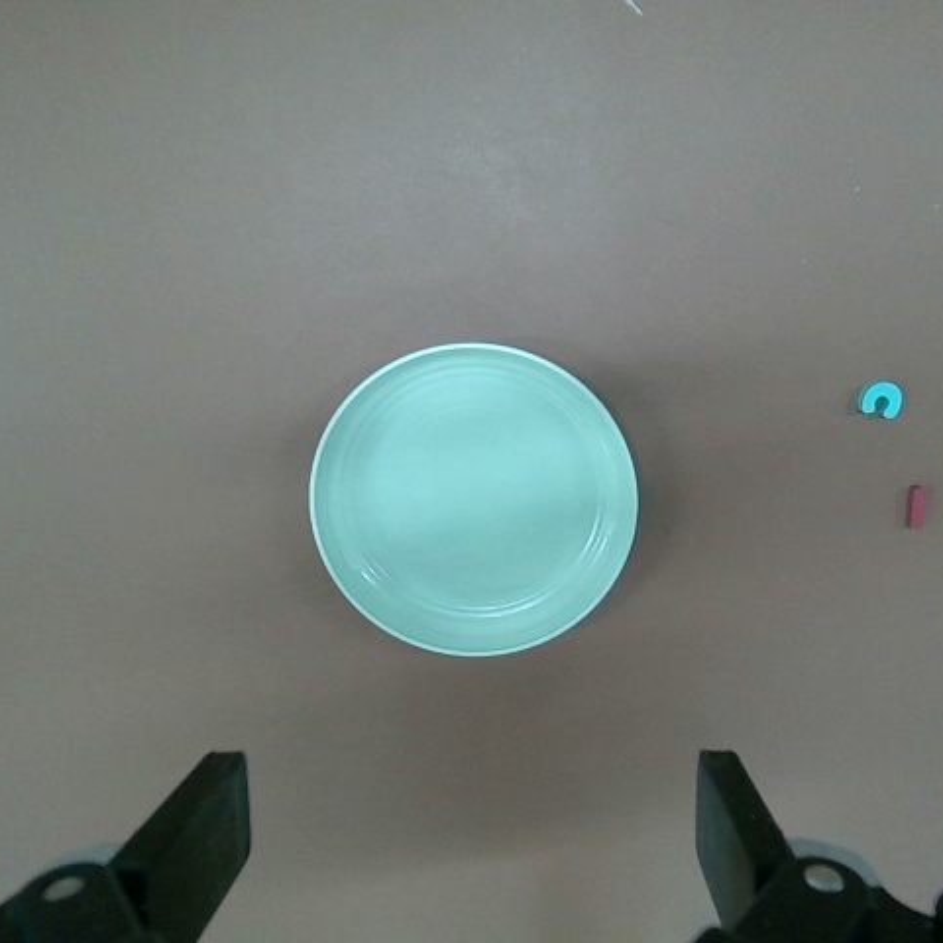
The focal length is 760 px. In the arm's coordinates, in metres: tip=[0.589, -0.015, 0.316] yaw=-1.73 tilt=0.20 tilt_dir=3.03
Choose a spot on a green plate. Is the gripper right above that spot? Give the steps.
Green plate: at (474, 499)
Going straight down, the gripper lands at: (500, 432)
Gap right in the image ≈ -0.018 m
Gap up in the image ≈ -0.042 m
Image right, in the arm's axes = (cos(yaw), sin(yaw)) = (cos(-1.73), sin(-1.73)) = (-0.159, -0.987)
Image up, in the arm's axes = (-sin(yaw), cos(yaw)) = (0.987, -0.159)
Move = gap right × image right + gap up × image up = -0.018 × (-0.159, -0.987) + (-0.042) × (0.987, -0.159) = (-0.039, 0.024) m
Goal = tip + move = (0.589, -0.015) + (-0.039, 0.024) = (0.550, 0.009) m
Length of the move = √((-0.039)² + 0.024²) = 0.046 m
Lined up (within 0.02 m)? 0.046 ≥ 0.02, so no
